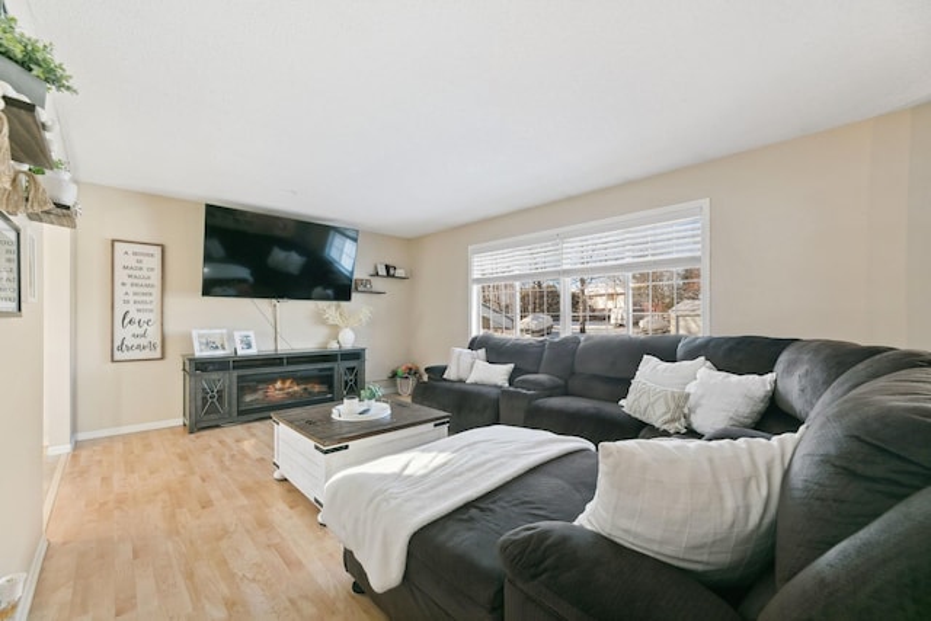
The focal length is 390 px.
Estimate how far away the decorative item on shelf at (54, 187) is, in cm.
127.1
